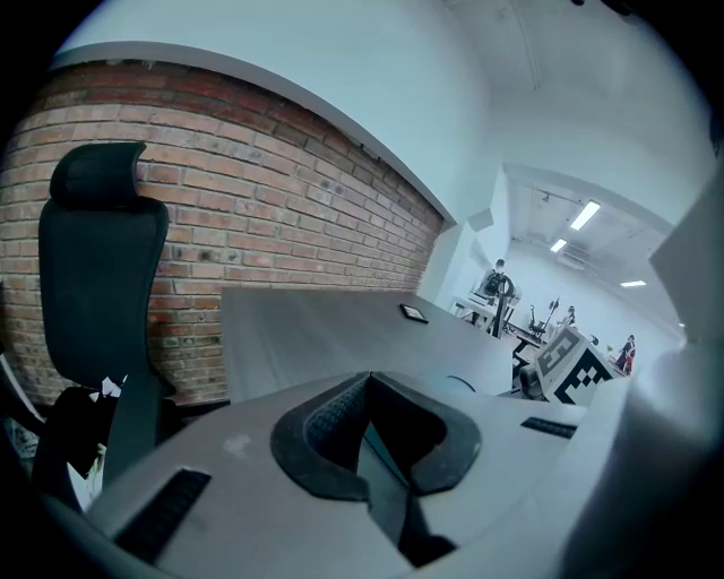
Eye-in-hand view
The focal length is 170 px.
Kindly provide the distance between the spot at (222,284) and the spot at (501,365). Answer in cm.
Approximately 112.5 cm
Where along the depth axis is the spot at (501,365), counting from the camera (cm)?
Approximately 55.7 cm
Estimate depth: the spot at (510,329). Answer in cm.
Approximately 438.9 cm
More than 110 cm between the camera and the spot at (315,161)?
No
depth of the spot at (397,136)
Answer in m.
Approximately 0.577 m
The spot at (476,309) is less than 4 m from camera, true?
Yes
